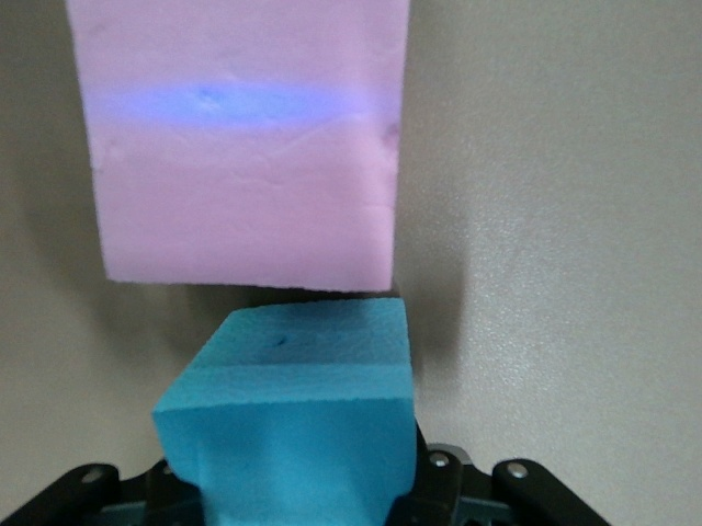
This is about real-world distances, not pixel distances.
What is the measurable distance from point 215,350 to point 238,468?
33 millimetres

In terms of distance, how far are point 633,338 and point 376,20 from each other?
13.3 cm

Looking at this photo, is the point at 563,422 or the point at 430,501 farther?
the point at 563,422

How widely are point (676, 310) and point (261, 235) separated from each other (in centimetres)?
13.9

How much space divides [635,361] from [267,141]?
14.3 centimetres

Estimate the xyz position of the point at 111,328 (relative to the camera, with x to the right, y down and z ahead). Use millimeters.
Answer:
(-90, 24, 157)

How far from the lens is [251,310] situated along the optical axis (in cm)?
14.2

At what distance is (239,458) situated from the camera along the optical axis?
95mm

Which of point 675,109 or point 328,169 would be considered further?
point 675,109

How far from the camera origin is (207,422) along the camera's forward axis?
92 millimetres

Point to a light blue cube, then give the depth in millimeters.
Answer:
(291,421), 91 millimeters

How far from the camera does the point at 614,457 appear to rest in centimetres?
15.6

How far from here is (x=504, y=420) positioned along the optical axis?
156 mm

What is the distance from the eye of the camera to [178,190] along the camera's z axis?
3.20 inches

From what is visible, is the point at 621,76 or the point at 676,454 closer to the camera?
the point at 621,76

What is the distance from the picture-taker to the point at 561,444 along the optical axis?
157 mm

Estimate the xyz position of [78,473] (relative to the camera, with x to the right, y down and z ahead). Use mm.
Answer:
(-71, 54, 108)

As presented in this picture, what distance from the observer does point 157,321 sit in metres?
0.155
